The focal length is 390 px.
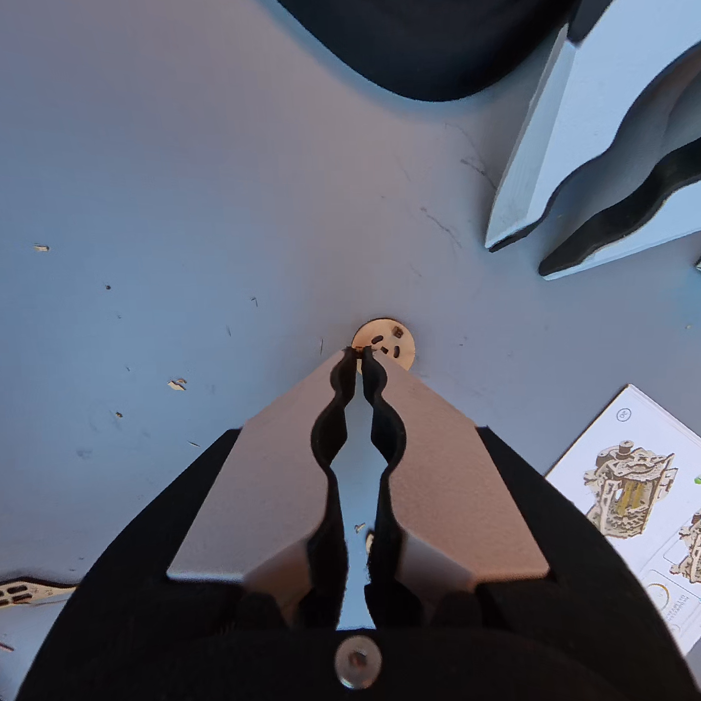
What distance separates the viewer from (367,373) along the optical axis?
125 millimetres

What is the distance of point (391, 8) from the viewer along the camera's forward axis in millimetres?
122

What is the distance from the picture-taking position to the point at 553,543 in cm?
6.5

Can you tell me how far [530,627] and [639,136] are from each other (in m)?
0.169

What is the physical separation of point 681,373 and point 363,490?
15.0 cm

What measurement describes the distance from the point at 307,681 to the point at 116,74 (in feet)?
0.571

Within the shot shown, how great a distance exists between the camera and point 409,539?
6.6cm

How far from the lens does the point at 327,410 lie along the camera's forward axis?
101 millimetres

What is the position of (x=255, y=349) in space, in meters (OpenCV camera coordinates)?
(-0.038, 0.001, 0.161)

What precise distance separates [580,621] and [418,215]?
0.132 m

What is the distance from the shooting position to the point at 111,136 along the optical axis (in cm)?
14.4

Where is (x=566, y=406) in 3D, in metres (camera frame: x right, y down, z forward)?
(0.096, 0.026, 0.169)

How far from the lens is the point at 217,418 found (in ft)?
0.547

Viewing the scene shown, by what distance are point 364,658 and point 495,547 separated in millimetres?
29

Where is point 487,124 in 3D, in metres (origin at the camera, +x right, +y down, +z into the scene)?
(0.049, -0.077, 0.145)

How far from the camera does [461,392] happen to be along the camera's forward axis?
0.167 metres

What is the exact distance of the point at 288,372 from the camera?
0.535ft
